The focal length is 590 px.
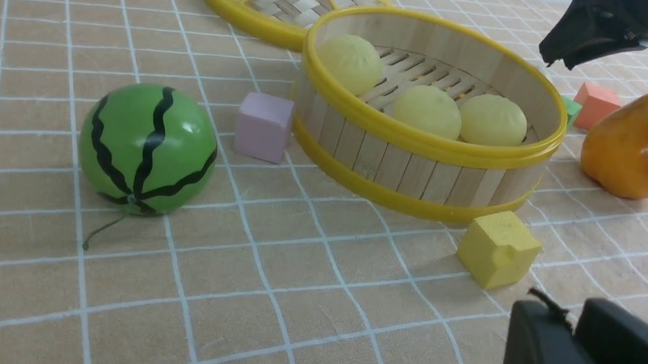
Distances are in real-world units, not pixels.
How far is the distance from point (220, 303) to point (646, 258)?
0.336m

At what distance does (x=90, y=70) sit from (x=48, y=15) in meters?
0.091

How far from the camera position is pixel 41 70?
44.7cm

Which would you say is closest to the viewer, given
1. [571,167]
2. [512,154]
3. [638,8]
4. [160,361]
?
[160,361]

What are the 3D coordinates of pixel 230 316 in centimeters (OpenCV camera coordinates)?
(-5.0, 7.2, 31.5)

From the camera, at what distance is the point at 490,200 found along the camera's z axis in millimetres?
421

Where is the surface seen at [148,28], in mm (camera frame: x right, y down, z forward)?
(-158, -139, 537)

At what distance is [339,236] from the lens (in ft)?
1.268

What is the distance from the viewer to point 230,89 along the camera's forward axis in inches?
19.41

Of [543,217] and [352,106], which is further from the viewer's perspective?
[543,217]

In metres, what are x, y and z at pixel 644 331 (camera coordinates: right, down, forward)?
(0.055, 0.026, 0.100)

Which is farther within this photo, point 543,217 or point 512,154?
point 543,217

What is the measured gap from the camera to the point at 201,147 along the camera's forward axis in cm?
33.8

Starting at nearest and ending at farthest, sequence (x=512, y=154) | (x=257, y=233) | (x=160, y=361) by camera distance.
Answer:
(x=160, y=361) → (x=257, y=233) → (x=512, y=154)

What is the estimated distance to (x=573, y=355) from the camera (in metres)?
0.093

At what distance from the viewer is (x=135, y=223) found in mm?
351

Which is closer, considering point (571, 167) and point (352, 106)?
point (352, 106)

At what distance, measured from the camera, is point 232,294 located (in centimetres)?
32.6

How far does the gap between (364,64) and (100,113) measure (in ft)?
0.700

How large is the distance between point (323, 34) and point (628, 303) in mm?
306

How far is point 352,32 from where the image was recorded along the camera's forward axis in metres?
0.534

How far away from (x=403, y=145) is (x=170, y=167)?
0.504ft

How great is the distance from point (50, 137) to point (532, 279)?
33.8 centimetres
